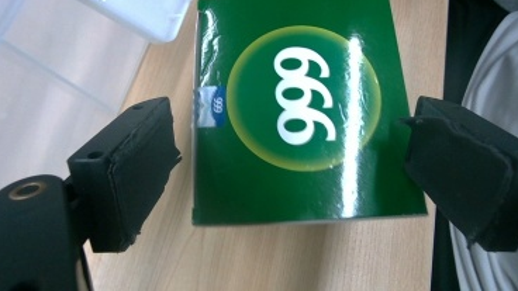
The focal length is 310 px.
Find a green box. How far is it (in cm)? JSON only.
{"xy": [301, 135], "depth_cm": 10.3}
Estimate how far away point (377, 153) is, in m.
0.10
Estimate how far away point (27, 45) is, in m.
0.20
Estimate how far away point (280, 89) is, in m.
0.11
